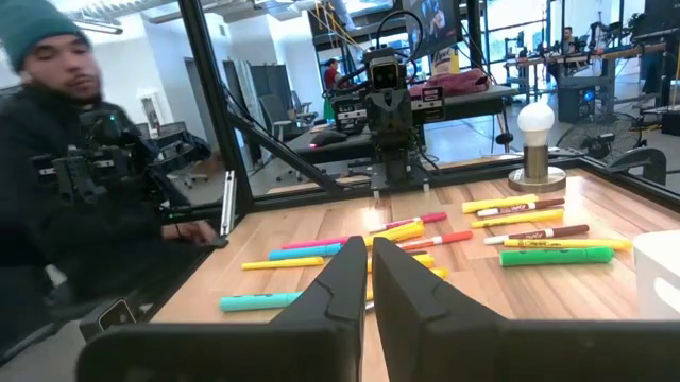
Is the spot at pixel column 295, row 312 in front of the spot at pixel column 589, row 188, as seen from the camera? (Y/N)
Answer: Y
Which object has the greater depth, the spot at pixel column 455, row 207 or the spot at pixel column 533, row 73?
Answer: the spot at pixel column 533, row 73
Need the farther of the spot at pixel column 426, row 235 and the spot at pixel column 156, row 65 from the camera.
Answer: the spot at pixel column 156, row 65
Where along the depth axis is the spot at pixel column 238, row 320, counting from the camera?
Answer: 423 mm
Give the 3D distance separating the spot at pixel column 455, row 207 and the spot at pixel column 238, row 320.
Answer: 413 mm
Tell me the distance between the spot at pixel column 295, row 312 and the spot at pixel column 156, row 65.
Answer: 5343 mm
